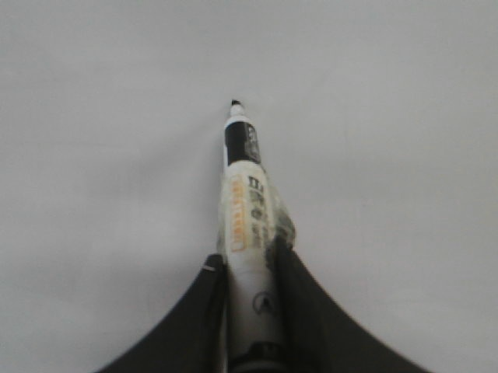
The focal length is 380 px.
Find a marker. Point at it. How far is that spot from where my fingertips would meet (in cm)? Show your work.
Where the fingertips would meet: pixel (256, 282), depth ≈ 11.7 cm
Marker: pixel (257, 341), depth ≈ 8.9 cm
Ahead = object depth − fingertip depth = 8.9 − 11.7 = -2.8 cm
Right of the fingertips ≈ -0.1 cm
Down from the fingertips ≈ 0.6 cm
Straight-line distance = √(ahead² + right² + down²) = √((-2.8)² + (-0.1)² + 0.6²) = 2.9 cm
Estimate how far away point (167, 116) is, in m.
0.201
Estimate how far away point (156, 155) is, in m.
0.206
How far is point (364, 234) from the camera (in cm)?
21.6
